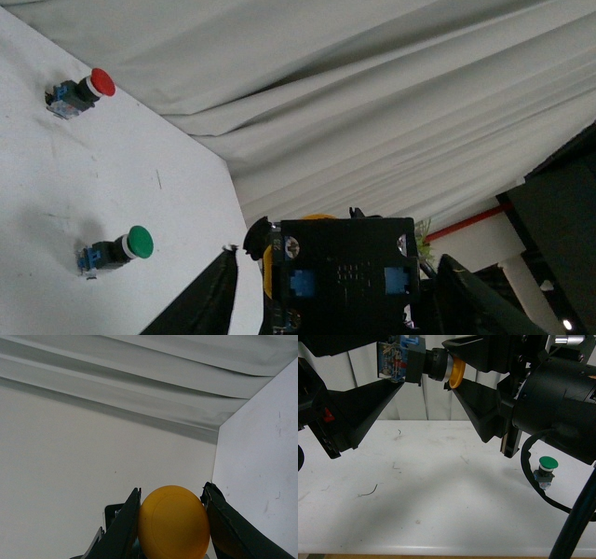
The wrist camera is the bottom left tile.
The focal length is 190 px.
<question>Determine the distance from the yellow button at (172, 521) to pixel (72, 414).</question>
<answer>89.5 cm</answer>
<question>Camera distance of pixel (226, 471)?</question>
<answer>72.5 cm</answer>
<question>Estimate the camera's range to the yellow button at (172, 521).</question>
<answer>8.4 cm</answer>
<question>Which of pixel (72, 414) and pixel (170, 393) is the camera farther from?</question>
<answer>Pixel (72, 414)</answer>
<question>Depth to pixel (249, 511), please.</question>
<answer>52.7 cm</answer>
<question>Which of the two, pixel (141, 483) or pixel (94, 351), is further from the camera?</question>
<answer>Pixel (141, 483)</answer>
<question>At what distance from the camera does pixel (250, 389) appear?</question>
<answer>61.7 cm</answer>
